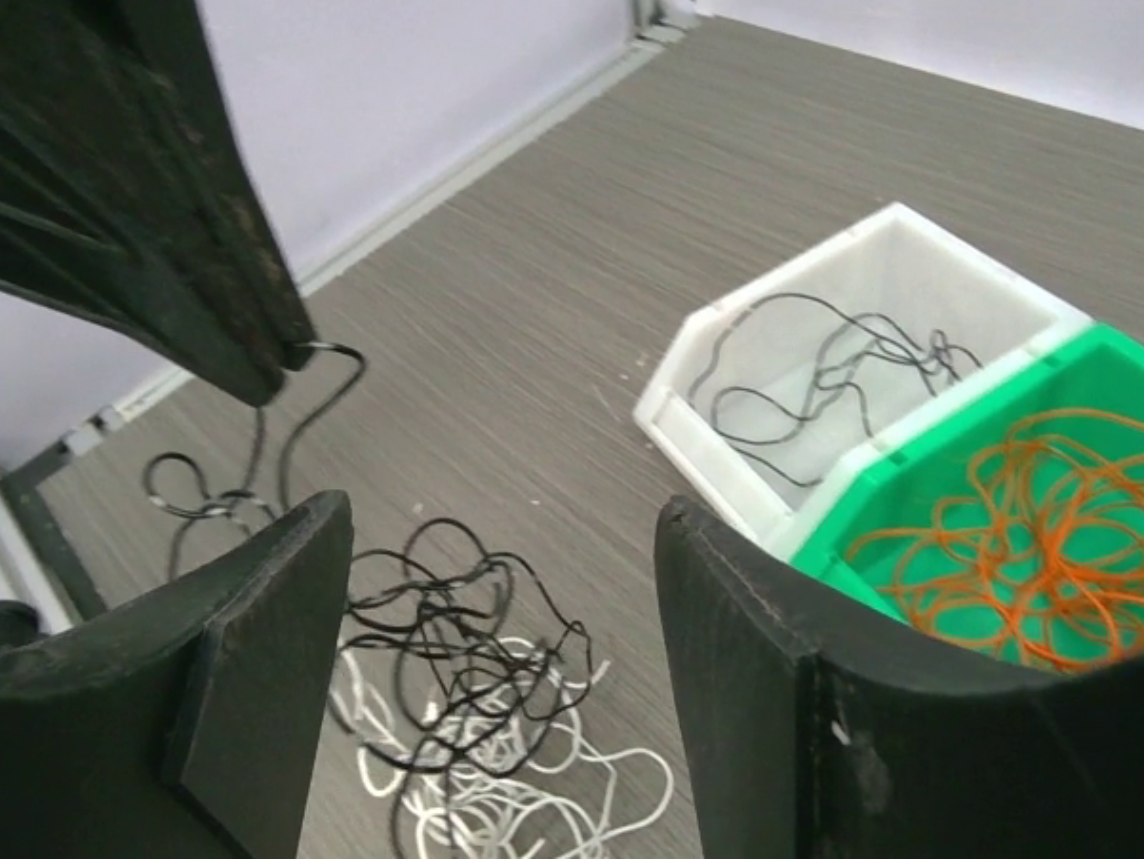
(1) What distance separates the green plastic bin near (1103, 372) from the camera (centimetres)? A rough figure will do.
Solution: It's about 36 cm away.
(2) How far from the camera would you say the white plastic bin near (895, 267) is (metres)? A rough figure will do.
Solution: That's 0.45 m.
